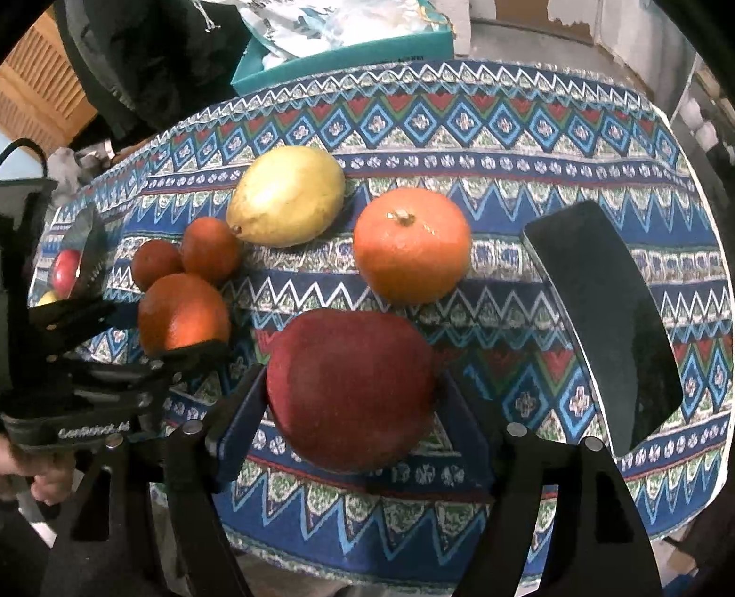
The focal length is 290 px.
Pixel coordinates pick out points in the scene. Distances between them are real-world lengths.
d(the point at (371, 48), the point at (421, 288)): 15.2 in
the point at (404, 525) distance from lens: 4.4 in
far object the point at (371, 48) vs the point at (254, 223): the point at (371, 48)
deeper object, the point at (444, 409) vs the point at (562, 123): the point at (562, 123)
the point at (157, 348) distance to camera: 5.3 in
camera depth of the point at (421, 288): 5.3 in
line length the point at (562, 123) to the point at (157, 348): 13.4 in
